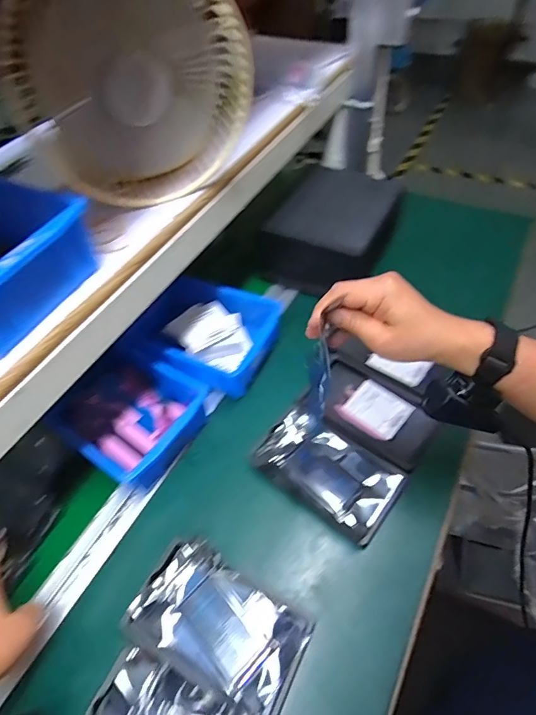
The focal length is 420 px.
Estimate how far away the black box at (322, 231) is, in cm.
67.2
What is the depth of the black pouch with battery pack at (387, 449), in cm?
52.4
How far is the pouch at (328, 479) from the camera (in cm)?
47.8
